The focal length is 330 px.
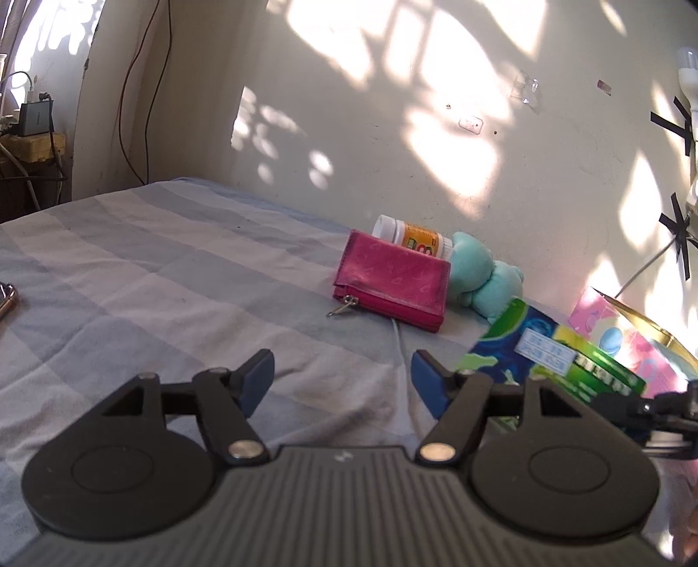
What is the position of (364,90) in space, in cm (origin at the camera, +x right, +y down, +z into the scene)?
(3.4, -28.0, 42.2)

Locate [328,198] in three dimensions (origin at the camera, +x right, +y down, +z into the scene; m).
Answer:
(-0.020, -0.129, 0.501)

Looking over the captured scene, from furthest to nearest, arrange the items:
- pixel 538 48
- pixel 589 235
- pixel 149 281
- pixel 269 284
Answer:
pixel 589 235, pixel 538 48, pixel 269 284, pixel 149 281

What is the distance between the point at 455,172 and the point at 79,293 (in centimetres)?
48.0

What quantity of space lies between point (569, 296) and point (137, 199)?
698 mm

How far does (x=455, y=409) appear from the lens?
0.077m

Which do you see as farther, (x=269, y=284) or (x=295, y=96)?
(x=295, y=96)

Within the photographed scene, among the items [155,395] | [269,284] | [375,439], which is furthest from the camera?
[269,284]

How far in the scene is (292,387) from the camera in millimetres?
181

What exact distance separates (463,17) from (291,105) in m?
0.305

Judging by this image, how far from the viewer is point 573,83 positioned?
342 millimetres

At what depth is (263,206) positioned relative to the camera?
468 mm

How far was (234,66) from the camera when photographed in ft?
1.412

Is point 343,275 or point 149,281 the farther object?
point 343,275

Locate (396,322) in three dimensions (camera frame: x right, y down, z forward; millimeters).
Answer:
(48, 37, 278)

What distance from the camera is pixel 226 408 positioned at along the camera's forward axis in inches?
2.99

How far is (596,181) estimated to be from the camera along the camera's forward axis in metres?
0.397

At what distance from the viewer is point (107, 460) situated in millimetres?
46

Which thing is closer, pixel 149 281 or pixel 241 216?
pixel 149 281

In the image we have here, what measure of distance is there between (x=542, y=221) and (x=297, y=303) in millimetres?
420

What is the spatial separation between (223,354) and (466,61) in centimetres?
48.4

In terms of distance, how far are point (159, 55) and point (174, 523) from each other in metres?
0.672

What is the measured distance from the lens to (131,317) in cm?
18.3
